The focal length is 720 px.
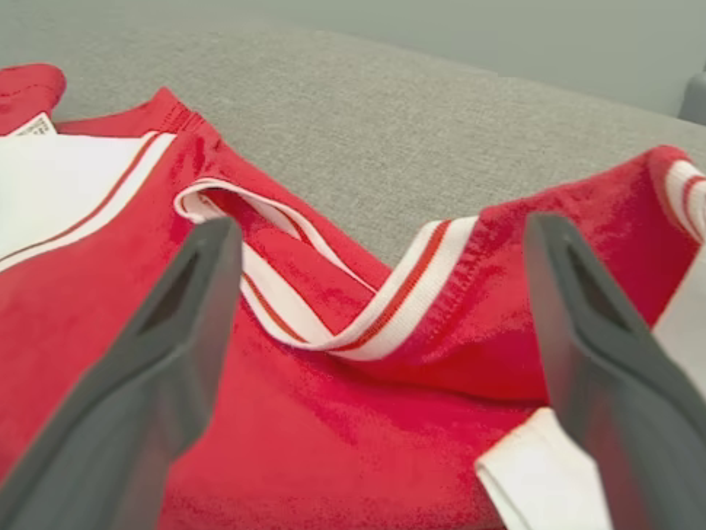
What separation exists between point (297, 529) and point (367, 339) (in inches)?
2.22

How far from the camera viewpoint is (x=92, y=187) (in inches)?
12.28

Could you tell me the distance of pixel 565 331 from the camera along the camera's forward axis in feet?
0.296

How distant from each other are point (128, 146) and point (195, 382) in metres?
0.263

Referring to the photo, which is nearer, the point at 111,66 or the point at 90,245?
the point at 90,245

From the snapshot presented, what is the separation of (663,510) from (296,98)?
0.360m

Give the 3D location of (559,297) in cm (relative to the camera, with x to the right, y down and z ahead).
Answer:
(2.6, 0.4, 9.3)

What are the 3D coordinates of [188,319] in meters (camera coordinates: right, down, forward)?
(-0.020, 0.007, 0.090)

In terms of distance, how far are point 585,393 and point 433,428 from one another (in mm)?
137

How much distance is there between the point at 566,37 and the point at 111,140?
1.860 feet

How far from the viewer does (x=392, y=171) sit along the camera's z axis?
352 mm

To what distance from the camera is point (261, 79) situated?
42.4cm

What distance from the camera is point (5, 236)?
0.939 ft

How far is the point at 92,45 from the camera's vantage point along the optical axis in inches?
18.10

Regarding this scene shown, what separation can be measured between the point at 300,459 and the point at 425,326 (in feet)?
0.172

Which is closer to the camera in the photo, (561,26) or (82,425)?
(82,425)

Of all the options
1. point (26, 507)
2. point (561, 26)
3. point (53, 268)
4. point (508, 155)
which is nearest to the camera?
point (26, 507)

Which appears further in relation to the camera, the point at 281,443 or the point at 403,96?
the point at 403,96

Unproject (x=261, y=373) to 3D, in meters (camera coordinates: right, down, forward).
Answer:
(-0.029, 0.034, 0.235)

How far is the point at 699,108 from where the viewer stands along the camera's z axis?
70.7 cm

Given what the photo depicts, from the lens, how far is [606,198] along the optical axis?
189 millimetres

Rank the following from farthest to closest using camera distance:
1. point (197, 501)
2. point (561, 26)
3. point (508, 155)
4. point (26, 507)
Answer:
1. point (561, 26)
2. point (508, 155)
3. point (197, 501)
4. point (26, 507)

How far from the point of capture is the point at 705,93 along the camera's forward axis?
69.9 cm
